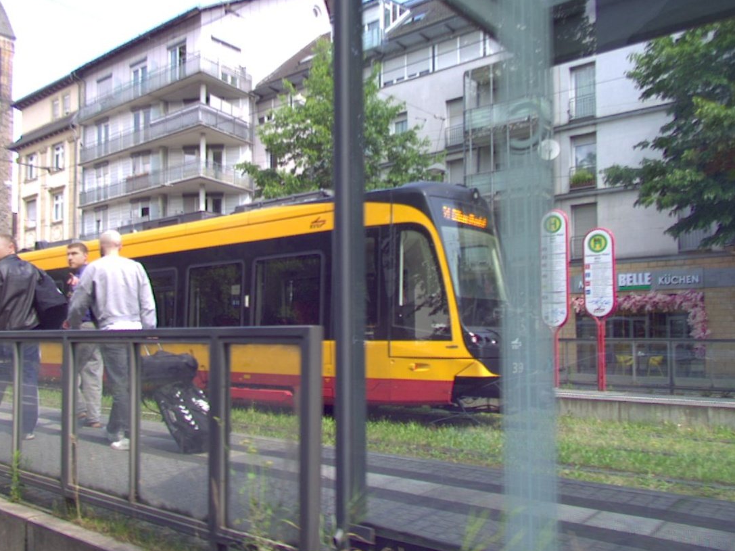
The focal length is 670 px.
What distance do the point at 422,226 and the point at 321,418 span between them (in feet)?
10.2

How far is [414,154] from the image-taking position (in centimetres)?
231

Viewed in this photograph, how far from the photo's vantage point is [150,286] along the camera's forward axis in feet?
17.6

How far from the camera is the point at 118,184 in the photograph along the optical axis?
4091cm

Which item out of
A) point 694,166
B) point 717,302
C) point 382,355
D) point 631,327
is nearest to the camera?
point 382,355

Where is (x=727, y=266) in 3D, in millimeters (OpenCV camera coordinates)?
(12340, -238, 24799)

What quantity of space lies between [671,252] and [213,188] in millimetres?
23069

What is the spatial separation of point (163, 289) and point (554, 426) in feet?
20.5

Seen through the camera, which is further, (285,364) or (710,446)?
(285,364)

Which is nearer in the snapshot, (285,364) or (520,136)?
(520,136)

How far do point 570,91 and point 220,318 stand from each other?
148cm

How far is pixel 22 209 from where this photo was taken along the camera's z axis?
48106 mm

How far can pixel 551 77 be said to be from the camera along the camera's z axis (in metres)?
2.05

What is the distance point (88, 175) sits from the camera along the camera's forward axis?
142 ft

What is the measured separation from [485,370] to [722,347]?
63.6ft

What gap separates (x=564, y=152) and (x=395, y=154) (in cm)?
54

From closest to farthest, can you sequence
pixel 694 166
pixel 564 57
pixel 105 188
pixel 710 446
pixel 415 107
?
pixel 564 57 → pixel 415 107 → pixel 710 446 → pixel 694 166 → pixel 105 188

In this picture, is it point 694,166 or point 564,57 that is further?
point 694,166

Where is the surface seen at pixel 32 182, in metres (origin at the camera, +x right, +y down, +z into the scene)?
(-24.47, -6.61, 47.34)

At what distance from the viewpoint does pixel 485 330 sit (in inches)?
341

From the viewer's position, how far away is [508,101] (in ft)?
6.83

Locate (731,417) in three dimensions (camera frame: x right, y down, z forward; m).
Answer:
(4.76, 1.83, 9.36)

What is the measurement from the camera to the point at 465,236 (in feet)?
36.2
